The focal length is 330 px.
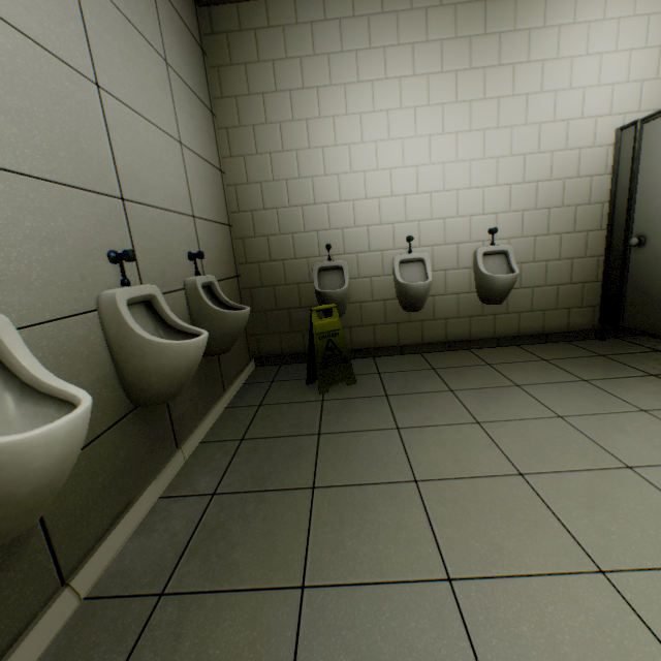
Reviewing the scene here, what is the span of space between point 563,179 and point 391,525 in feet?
11.3

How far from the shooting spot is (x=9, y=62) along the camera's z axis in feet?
3.57

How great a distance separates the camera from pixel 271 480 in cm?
171

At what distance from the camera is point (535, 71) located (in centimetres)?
293

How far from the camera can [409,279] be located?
10.8ft

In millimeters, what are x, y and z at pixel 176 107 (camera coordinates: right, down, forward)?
(-1059, -1527, 2268)

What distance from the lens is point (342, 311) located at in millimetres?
3273

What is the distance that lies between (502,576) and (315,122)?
3.45m

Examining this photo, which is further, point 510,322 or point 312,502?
point 510,322

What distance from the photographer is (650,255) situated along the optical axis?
2.76 m

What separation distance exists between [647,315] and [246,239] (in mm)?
3679

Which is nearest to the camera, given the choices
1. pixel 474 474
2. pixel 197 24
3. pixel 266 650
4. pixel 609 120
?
pixel 266 650

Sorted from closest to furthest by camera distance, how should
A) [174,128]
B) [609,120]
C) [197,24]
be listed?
[174,128]
[197,24]
[609,120]

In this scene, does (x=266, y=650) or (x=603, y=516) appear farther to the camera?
(x=603, y=516)

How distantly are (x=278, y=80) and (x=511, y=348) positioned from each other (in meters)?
3.41

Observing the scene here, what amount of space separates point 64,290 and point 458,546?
5.74ft

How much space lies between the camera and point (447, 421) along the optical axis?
2113 millimetres

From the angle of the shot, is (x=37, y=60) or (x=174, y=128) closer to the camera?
(x=37, y=60)

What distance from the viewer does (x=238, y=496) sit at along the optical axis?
5.31ft

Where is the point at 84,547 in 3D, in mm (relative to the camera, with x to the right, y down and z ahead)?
(-908, 801, 1218)

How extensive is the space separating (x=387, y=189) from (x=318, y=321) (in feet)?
4.95

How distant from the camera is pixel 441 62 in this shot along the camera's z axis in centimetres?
293

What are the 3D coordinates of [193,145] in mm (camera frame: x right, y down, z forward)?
(-1038, -1407, 2508)
